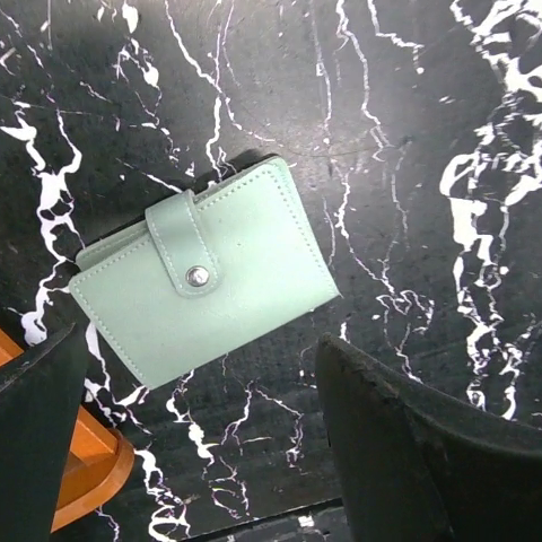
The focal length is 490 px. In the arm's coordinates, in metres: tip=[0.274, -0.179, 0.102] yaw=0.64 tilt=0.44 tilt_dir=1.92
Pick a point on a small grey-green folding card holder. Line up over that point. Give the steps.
Small grey-green folding card holder: at (201, 277)
Spot straight below the gripper: (178, 248)
Gap right in the image ≈ 0.010 m
Gap up in the image ≈ -0.014 m
Image right, in the arm's axes = (cos(yaw), sin(yaw)) = (cos(0.64), sin(0.64)) = (0.802, 0.597)
Image up, in the arm's axes = (-sin(yaw), cos(yaw)) = (-0.597, 0.802)
Move = gap right × image right + gap up × image up = 0.010 × (0.802, 0.597) + (-0.014) × (-0.597, 0.802) = (0.016, -0.005) m
Goal = tip + move = (0.274, -0.179) + (0.016, -0.005) = (0.290, -0.184) m
Length of the move = √(0.016² + (-0.005)²) = 0.017 m
Lined up before moving (within 0.02 m)? 0.017 < 0.02, so yes
